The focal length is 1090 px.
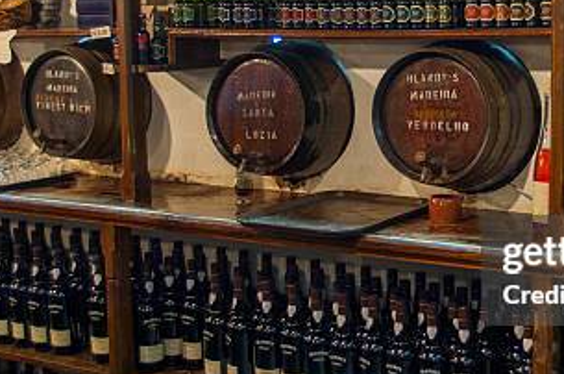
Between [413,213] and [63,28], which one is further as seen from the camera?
[63,28]

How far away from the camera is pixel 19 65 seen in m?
4.25

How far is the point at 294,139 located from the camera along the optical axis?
3.29 m

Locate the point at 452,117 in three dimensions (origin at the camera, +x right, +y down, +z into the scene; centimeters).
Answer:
(47, -19, 298)

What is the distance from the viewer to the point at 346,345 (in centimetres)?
315

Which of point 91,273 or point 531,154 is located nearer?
point 531,154

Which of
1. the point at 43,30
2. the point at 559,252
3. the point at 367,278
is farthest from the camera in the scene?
the point at 43,30

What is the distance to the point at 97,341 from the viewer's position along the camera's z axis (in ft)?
12.2

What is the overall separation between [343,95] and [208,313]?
81cm

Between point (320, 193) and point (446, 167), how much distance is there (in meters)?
0.54

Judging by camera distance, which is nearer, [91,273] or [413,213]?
[413,213]

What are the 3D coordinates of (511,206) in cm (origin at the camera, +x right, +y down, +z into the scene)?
(67, 6, 314)

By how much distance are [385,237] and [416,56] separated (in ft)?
1.71

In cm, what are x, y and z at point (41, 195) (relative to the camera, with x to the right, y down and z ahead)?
(-80, 3, 375)

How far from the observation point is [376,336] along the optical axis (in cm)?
314

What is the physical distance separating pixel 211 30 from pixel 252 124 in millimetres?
313

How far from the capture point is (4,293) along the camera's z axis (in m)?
4.00

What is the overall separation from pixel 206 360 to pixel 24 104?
1.16 m

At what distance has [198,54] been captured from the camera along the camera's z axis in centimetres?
354

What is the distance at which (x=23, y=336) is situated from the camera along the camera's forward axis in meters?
3.95

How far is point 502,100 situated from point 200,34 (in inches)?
38.7

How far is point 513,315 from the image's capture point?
114 inches

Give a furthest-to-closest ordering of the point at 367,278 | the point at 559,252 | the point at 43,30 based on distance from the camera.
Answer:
1. the point at 43,30
2. the point at 367,278
3. the point at 559,252
